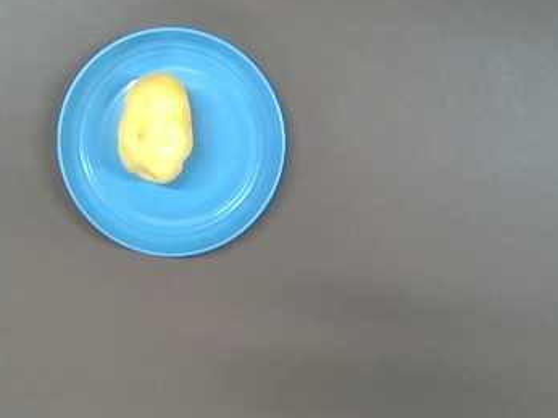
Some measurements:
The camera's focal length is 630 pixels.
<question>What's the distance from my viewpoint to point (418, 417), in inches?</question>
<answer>24.4 in</answer>
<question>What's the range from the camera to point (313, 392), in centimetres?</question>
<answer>60.1 cm</answer>
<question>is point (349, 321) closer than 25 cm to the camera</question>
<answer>no</answer>
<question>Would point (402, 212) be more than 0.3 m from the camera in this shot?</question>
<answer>yes</answer>
